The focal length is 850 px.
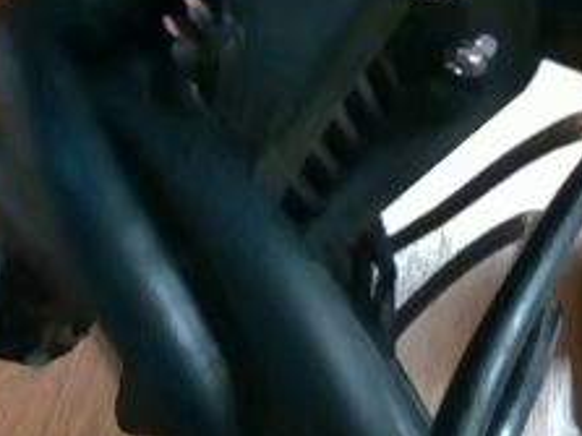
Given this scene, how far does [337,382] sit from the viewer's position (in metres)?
0.067

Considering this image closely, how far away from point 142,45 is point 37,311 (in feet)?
0.114

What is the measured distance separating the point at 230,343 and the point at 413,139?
2.30 inches

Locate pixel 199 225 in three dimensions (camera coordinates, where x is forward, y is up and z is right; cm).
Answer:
(7.4, -0.1, -0.7)

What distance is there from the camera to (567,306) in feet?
1.229

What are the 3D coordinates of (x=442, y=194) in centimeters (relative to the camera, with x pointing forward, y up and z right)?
(37.4, 1.0, 6.8)

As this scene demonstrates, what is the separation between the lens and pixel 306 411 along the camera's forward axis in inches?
2.64

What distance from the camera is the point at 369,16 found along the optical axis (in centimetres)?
8.5

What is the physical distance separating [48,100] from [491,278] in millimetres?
313

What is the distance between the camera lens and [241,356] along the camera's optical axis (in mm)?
70

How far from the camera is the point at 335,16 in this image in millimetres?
84

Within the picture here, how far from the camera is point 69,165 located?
76 millimetres

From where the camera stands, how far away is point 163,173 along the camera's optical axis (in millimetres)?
77

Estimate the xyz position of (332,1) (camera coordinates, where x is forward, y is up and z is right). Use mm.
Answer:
(84, 21, 4)

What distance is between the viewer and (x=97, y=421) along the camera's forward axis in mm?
302
